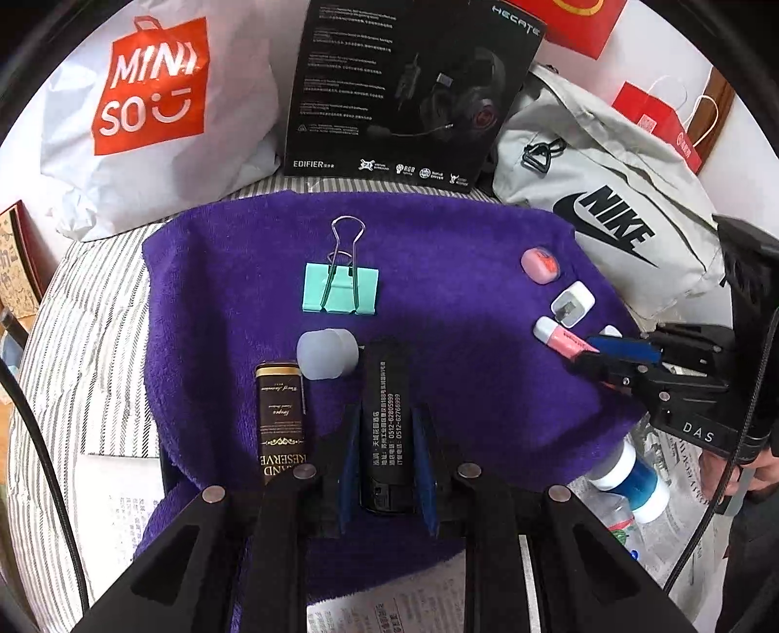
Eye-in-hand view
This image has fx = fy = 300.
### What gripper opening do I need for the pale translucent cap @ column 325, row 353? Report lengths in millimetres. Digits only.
29

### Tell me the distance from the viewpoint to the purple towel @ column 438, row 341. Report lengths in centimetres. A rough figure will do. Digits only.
17

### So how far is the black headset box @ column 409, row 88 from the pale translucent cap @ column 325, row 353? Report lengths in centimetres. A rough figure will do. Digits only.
24

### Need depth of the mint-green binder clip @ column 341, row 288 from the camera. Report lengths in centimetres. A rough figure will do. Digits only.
16

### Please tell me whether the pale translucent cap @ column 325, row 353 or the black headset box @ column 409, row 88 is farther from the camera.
black headset box

